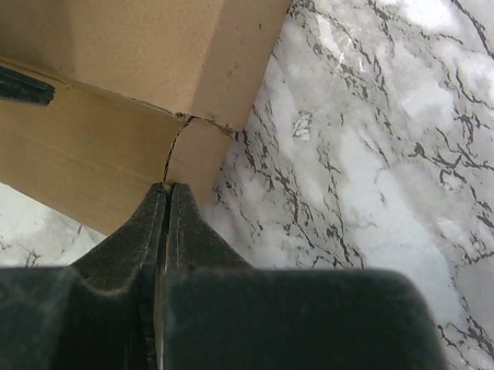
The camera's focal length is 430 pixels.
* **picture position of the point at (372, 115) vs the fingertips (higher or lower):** higher
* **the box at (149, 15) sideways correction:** left by 7mm
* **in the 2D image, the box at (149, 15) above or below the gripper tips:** above
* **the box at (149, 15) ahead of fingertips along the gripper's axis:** 36mm
